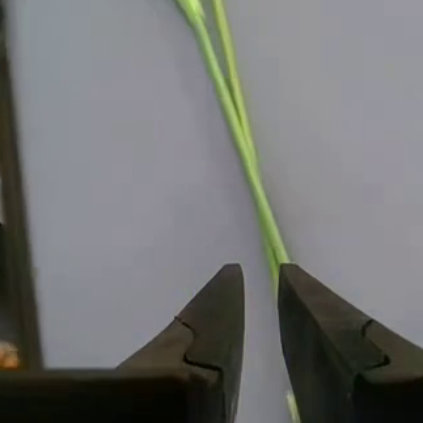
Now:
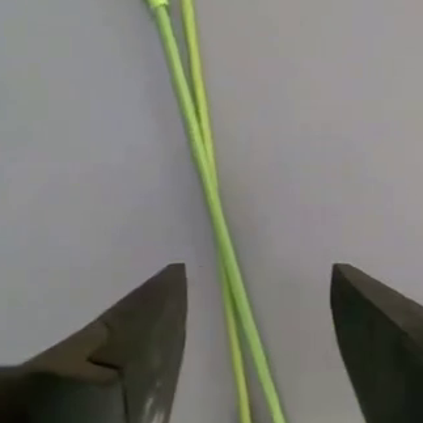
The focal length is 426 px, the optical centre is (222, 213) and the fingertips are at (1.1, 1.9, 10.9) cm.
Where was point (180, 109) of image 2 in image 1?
[222, 110]
